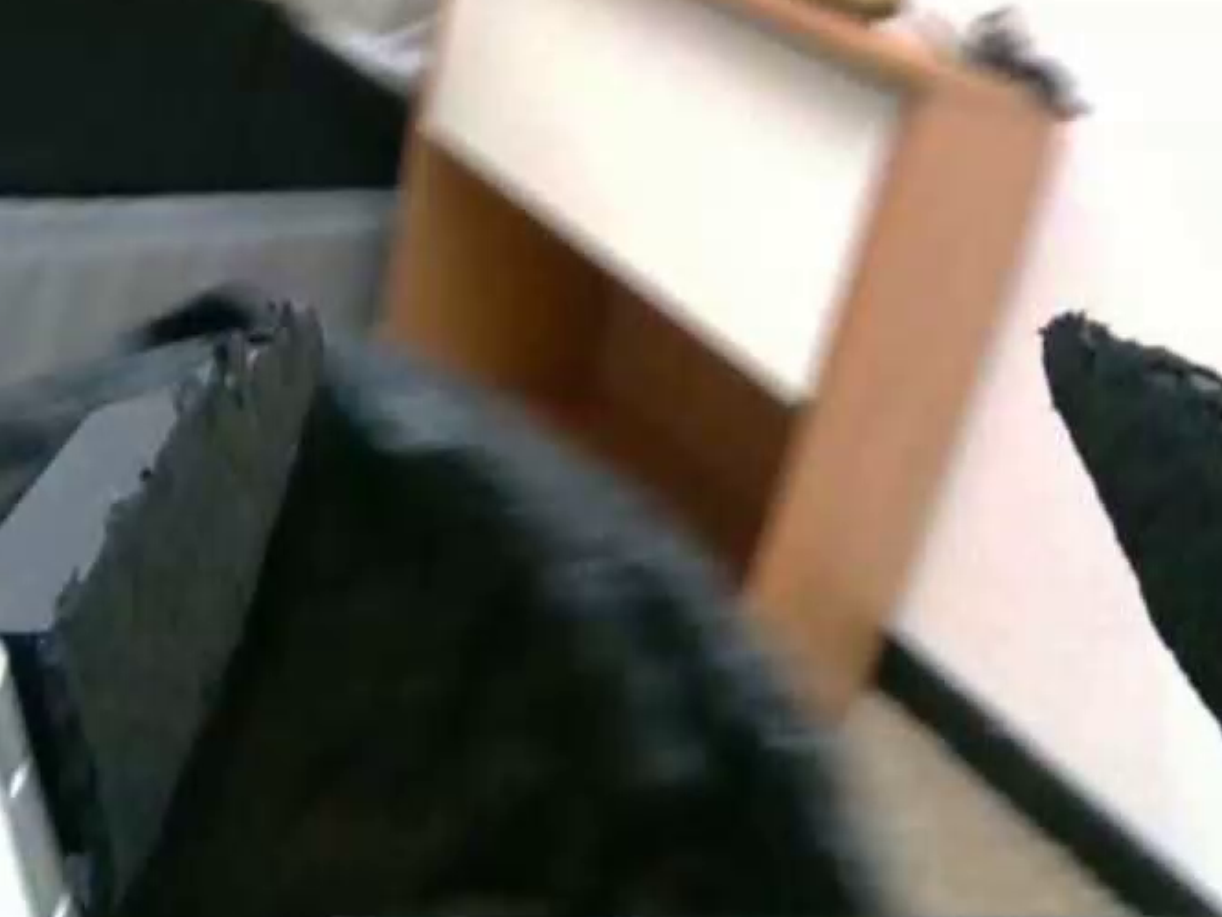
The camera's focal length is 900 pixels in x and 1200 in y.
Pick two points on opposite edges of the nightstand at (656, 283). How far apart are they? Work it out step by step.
True span: about 48.6 cm
Opposite edges: (402, 178), (962, 411)
Apparent span = sqrt((962 - 402)^2 + (411 - 178)^2) = 607 px
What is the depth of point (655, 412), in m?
0.968
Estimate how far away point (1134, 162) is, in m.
0.707
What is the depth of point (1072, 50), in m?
0.731
